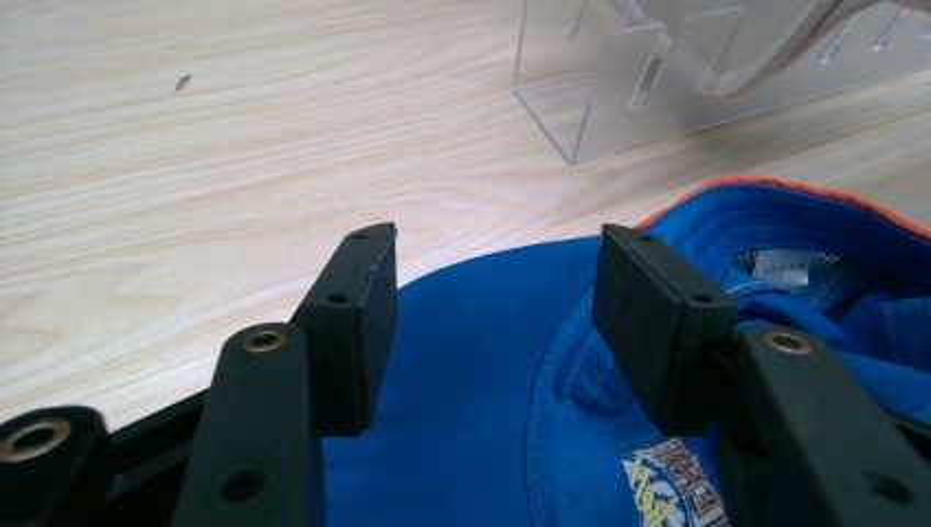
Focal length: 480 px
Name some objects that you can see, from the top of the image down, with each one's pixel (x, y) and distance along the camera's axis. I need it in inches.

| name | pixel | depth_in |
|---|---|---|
| clear acrylic rack | [600, 77] | 7.6 |
| blue cap | [501, 402] | 5.8 |

